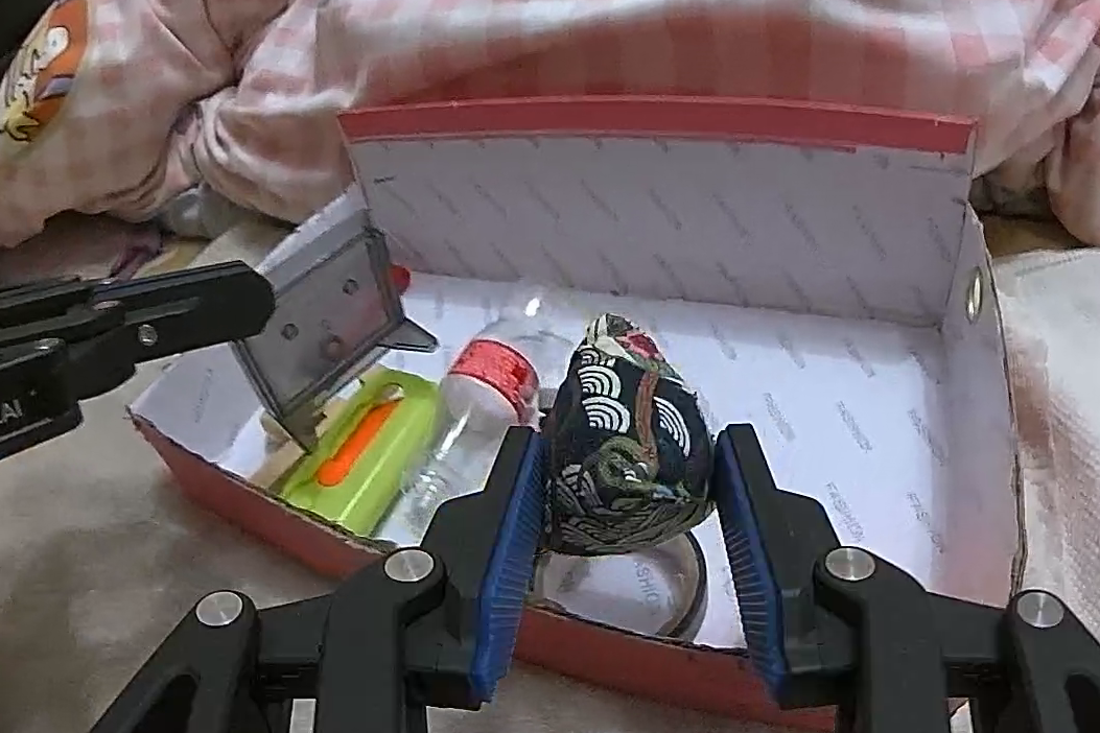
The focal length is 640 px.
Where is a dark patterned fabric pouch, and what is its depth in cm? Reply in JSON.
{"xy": [627, 438], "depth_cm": 10.4}
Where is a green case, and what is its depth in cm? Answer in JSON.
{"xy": [361, 449], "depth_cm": 20.2}
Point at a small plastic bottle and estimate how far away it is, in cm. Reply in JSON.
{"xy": [466, 401], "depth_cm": 20.5}
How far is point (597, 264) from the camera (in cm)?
28.4
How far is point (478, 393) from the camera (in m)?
0.204
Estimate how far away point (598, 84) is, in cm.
25.4
